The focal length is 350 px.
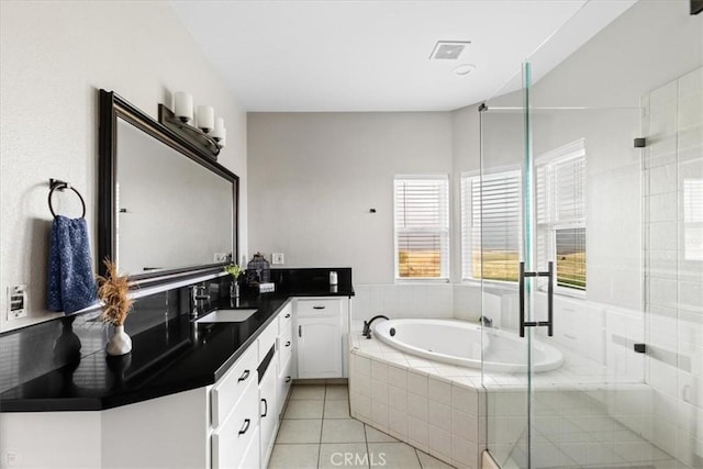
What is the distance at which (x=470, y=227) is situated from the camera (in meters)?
3.60

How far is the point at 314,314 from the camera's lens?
10.3ft

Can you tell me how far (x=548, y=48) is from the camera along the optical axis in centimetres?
163

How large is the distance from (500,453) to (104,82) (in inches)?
102

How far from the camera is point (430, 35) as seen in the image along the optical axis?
2354 mm

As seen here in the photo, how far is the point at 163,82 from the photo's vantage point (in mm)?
1949

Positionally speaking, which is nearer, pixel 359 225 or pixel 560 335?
pixel 560 335

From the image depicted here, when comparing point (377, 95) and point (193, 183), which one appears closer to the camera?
point (193, 183)

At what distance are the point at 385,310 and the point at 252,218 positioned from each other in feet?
5.55

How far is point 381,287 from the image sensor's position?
3.68m

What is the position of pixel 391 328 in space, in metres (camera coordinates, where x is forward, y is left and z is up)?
(3.28, -0.37, -0.88)

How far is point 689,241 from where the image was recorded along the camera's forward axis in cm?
125

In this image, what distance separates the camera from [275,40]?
2.37 meters

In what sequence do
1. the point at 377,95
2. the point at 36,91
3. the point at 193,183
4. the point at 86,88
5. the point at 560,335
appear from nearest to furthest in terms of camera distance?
the point at 36,91 < the point at 86,88 < the point at 560,335 < the point at 193,183 < the point at 377,95

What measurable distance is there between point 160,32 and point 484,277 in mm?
2378

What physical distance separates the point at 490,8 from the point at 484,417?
2.38 meters

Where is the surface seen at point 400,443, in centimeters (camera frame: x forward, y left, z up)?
(232, -32, -138)

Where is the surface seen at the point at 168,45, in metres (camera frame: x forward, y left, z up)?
(2.01, 1.04, 1.08)

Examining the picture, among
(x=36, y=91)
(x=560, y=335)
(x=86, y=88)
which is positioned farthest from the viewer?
(x=560, y=335)

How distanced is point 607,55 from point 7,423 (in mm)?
2718

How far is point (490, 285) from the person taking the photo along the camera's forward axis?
2.18m

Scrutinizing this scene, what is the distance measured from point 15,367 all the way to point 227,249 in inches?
79.3

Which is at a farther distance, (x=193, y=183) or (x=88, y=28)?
(x=193, y=183)
